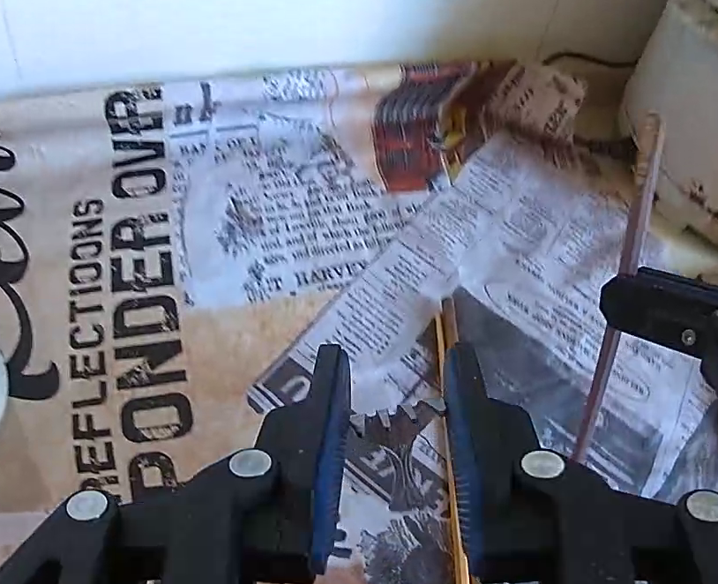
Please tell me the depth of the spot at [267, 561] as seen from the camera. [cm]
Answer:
Roughly 7.3 centimetres from the viewpoint.
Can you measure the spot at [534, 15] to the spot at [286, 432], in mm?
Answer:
Somewhere around 436 millimetres.
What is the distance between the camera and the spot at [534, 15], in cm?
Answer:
That's 40.4 centimetres.
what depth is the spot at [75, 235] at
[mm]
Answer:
The spot at [75, 235] sits about 332 millimetres away.
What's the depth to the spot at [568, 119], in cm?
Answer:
The spot at [568, 119] sits about 40.3 centimetres away.
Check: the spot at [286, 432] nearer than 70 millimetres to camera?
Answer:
No.
